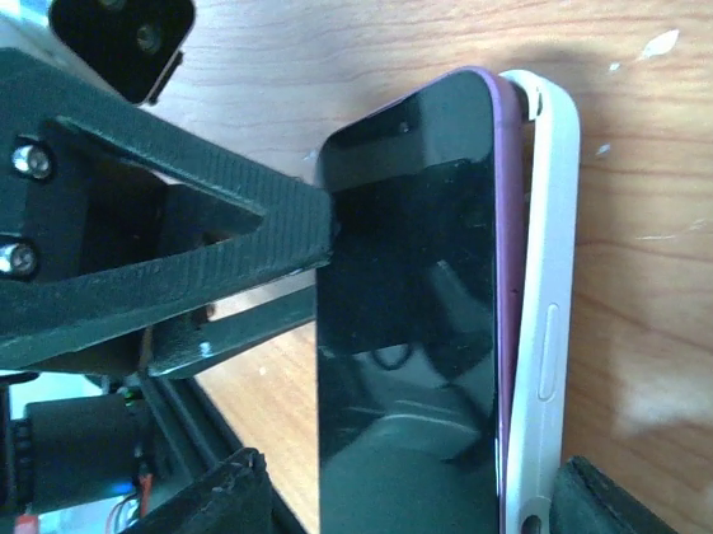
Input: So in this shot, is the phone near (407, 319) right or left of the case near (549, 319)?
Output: left
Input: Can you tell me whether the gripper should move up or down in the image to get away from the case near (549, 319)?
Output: down
